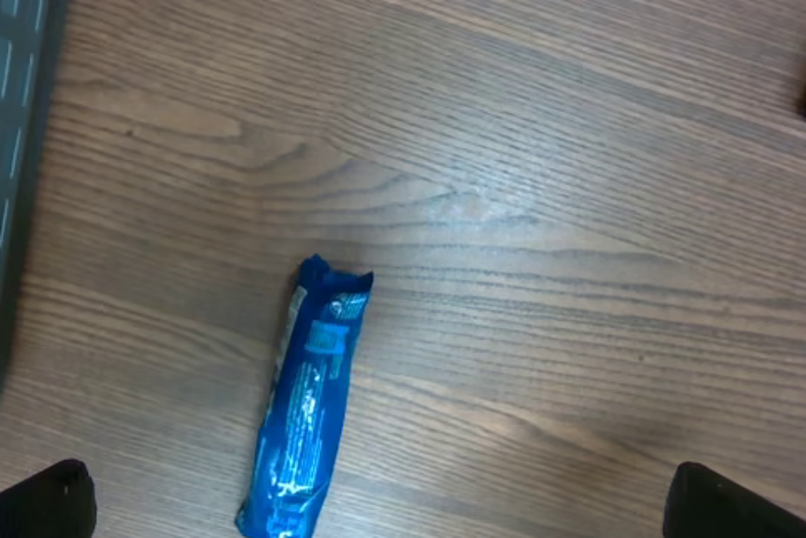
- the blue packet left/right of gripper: left
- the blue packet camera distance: 30 cm
